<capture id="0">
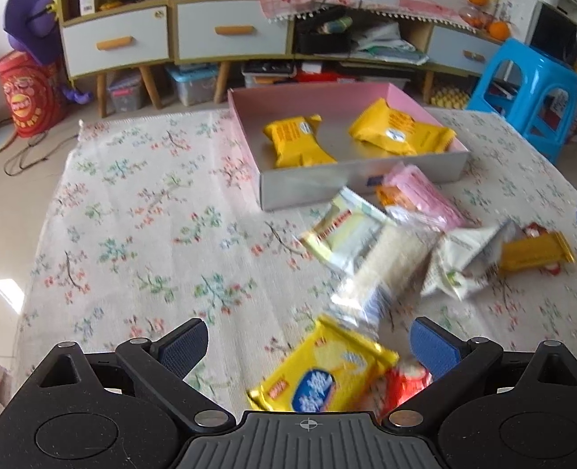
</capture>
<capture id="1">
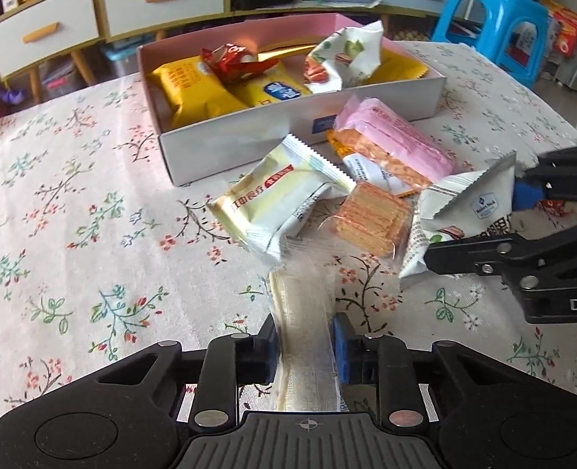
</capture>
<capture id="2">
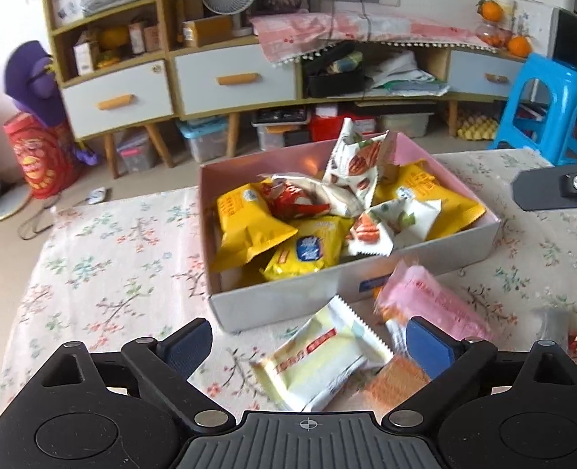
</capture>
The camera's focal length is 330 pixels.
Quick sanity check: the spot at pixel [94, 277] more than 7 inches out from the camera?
yep
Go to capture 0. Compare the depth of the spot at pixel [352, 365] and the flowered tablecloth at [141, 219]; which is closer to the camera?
the spot at pixel [352, 365]
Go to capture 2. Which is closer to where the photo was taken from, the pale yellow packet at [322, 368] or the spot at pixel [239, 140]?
the pale yellow packet at [322, 368]
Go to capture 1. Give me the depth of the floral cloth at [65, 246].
7.6 inches
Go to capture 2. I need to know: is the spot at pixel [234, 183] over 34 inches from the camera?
nope
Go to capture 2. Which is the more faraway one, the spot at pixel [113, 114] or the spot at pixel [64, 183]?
the spot at pixel [64, 183]
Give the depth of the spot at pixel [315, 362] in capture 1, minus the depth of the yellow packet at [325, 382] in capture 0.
-2.4 inches
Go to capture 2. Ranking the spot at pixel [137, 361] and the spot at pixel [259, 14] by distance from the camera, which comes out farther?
the spot at pixel [259, 14]
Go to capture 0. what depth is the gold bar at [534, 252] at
10.1 inches
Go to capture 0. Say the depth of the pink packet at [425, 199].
11.2 inches
